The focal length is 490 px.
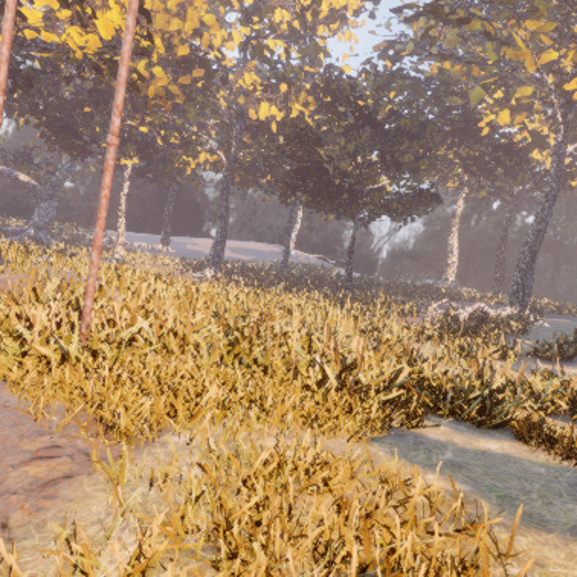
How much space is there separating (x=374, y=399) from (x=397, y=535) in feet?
14.5

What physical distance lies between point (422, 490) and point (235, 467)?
202 centimetres

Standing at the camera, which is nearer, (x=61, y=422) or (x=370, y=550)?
(x=370, y=550)

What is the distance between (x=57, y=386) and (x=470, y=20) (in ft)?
103

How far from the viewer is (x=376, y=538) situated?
4077 mm

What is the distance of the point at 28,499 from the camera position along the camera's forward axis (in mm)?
4421

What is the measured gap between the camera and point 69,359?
8.03 meters

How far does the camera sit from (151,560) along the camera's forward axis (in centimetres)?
324

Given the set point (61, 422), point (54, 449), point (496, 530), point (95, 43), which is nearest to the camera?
point (496, 530)

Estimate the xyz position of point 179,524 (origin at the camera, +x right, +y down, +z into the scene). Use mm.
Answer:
(-859, 1874, 3740)

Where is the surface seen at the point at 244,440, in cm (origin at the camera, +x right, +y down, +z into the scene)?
(-50, 180, 560)

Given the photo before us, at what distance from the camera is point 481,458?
684 centimetres

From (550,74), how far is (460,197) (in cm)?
1503

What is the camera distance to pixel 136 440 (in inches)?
224

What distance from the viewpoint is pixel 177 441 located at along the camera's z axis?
571cm

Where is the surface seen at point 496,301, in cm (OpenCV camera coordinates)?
(2040, 145, 4724)

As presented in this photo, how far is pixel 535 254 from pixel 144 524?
3593 cm

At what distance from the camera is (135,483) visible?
468 cm

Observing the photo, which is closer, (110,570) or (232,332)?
(110,570)

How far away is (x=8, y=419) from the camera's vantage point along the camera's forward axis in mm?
6091

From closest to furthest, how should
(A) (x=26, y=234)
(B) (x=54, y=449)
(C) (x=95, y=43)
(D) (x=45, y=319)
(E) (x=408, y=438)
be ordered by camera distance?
(B) (x=54, y=449)
(E) (x=408, y=438)
(D) (x=45, y=319)
(C) (x=95, y=43)
(A) (x=26, y=234)

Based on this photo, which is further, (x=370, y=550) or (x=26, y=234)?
(x=26, y=234)

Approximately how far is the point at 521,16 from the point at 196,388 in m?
28.8
